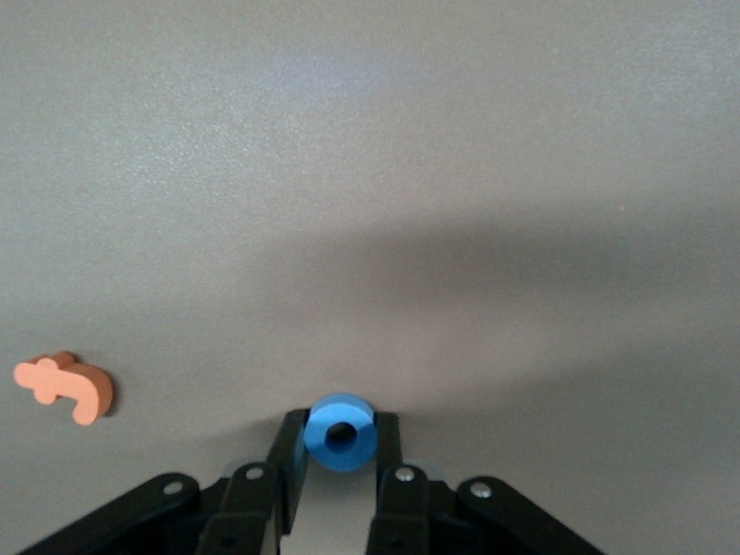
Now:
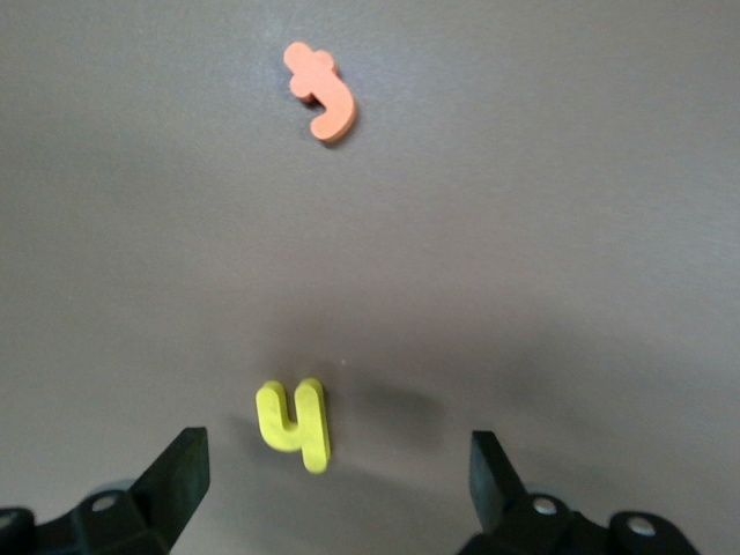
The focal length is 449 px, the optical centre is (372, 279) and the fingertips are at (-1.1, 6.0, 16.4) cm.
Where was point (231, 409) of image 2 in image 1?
out of view
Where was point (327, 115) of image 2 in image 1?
[82, 404]
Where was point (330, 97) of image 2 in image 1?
[75, 390]
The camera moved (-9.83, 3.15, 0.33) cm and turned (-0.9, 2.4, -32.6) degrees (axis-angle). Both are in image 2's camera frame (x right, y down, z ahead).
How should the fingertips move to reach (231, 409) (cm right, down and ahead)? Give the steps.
Match in image 1: out of view, so can't triangulate
Depth ≈ 16.9 cm
Right of the camera = (x - centre x) * depth / focal length = (231 - 372) * 16.9 / 449 = -5.3 cm
Down from the camera = (y - centre y) * depth / focal length = (409 - 279) * 16.9 / 449 = 4.9 cm
Offset = (right, down, depth) - fingertips = (-5.3, 4.9, 16.9) - (-1.1, 6.0, 16.4) = (-4.2, -1.1, 0.5) cm
Between the fingers? maybe
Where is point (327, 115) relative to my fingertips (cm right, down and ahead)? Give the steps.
Match in image 1: (82, 404)
Lens distortion: small
Corrected for the turn = (82, 404) rotated by (0.9, -2.4, 32.6) degrees = (35, 214)
Shift in x = 35 - 327 = -292 px
Pixels from centre = 35 - 372 = -337 px
Depth = (focal length * move right - pixels from centre * move ahead) / shift = (449 * (-9.83) - (-337) * 0.33) / (-292) = (-4413.67 - (-111.21)) / (-292) = -4302.46 / (-292) = 14.7 cm
Right of the camera = (x - centre x) * depth / focal length = (327 - 372) * 14.7 / 449 = -1.5 cm
Down from the camera = (y - centre y) * depth / focal length = (115 - 279) * 14.7 / 449 = -5.4 cm
Offset = (right, down, depth) - fingertips = (-1.5, -5.4, 14.7) - (-1.1, 6.0, 16.4) = (-0.4, -11.4, -1.7) cm
Between the fingers? no
